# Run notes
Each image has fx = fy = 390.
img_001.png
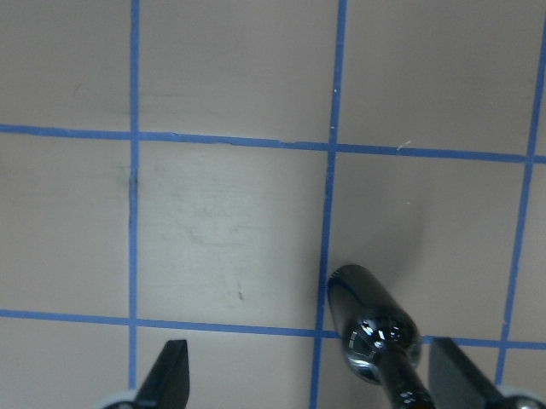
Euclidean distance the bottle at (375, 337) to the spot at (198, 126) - 0.31 m
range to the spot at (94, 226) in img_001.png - 0.49 m
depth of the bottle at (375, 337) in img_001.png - 0.34 m
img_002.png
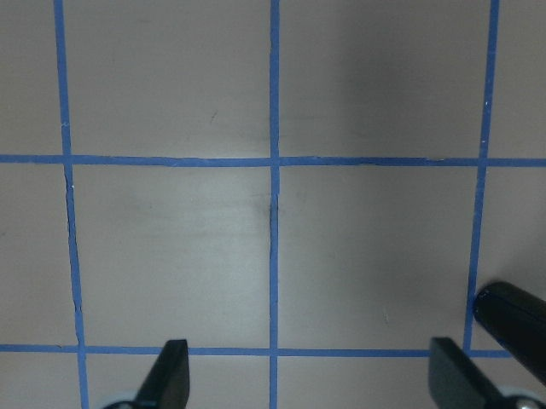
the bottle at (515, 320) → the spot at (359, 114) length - 0.28 m
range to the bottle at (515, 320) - 0.41 m
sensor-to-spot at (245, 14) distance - 0.43 m
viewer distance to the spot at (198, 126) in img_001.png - 0.48 m
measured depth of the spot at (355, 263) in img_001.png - 0.50 m
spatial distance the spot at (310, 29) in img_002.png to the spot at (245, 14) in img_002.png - 0.07 m
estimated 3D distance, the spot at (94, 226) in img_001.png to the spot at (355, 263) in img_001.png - 0.33 m
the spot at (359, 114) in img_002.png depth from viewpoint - 0.45 m
